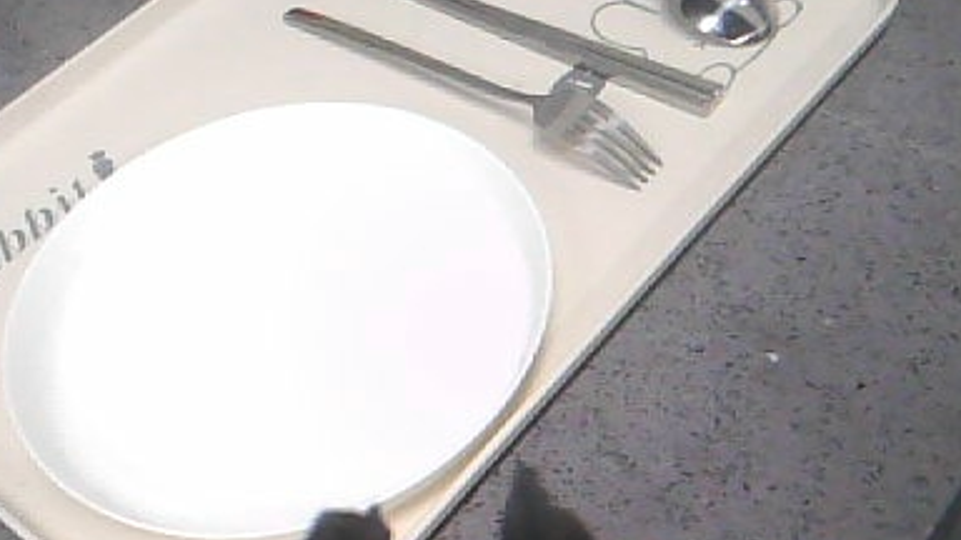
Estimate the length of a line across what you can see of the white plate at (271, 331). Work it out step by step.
Real size ≈ 18.2 cm
Edges: (14, 414), (541, 224)
Size in pixels = √((541 - 14)² + (414 - 224)²) = 560 px
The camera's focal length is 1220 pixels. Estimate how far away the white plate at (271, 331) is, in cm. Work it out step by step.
Depth = focal length · real size / size in pixels = 1220 · 18.2 / 560 = 39.6 cm
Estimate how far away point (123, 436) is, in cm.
39.7
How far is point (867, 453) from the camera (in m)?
0.363
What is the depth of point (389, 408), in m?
0.389
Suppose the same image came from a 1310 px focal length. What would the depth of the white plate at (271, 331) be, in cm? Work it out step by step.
Depth = focal length · real size / size in pixels = 1310 · 18.2 / 560 = 42.6 cm
